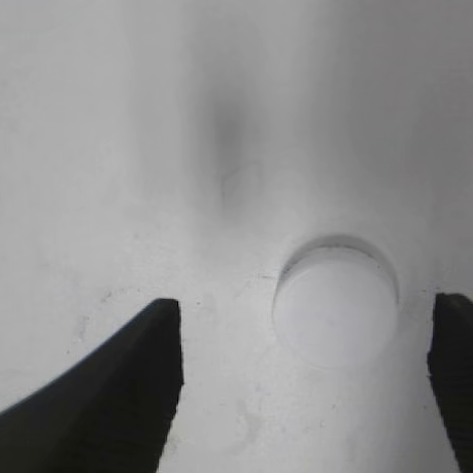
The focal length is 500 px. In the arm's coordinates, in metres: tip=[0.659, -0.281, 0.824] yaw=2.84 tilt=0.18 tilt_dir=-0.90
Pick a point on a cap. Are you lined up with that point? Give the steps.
Cap: at (336, 301)
Going straight down, the gripper lands at: (324, 267)
Offset right in the picture: about 0.005 m
Offset up in the picture: about -0.011 m
Picture right, in the arm's axes = (cos(yaw), sin(yaw)) = (cos(2.84), sin(2.84)) = (-0.955, 0.297)
Picture up, in the arm's axes = (-sin(yaw), cos(yaw)) = (-0.297, -0.955)
Move = offset right * picture right + offset up * picture up = 0.005 * (-0.955, 0.297) + (-0.011) * (-0.297, -0.955) = (-0.002, 0.012) m
New position = tip + move = (0.659, -0.281) + (-0.002, 0.012) = (0.657, -0.269) m
Length of the move = sqrt((-0.002)^2 + 0.012^2) = 0.012 m
Lined up (within 0.02 m)? 0.012 < 0.02, so yes
